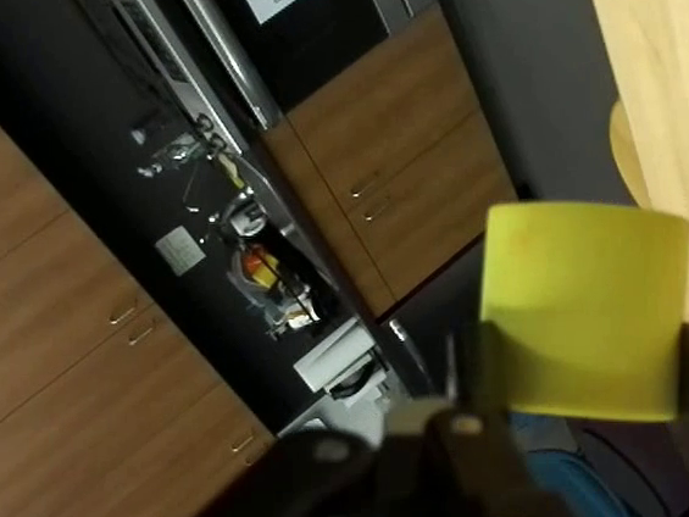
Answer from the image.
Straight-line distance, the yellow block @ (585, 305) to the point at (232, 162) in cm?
264 cm
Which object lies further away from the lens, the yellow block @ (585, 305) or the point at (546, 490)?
the yellow block @ (585, 305)
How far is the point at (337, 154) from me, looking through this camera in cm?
288 cm
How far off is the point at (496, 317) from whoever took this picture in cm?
16 cm
